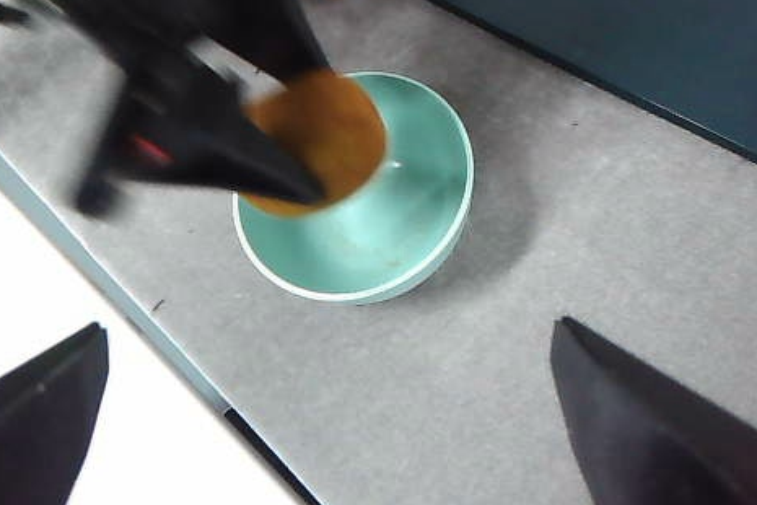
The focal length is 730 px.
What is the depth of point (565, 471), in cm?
31.6
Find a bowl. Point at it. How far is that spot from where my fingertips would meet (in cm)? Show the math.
Where the fingertips would meet: pixel (336, 343), depth ~ 12.3 cm
Bowl: pixel (367, 250), depth ~ 38.7 cm
Ahead = object depth - fingertip depth = 38.7 - 12.3 = 26.4 cm
Right of the fingertips ~ 1.8 cm
Down from the fingertips ~ 1.4 cm
Straight-line distance = sqrt(ahead**2 + right**2 + down**2) = sqrt(26.4**2 + 1.8**2 + 1.4**2) = 26.5 cm
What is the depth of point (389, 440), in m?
0.344
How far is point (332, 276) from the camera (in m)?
0.372
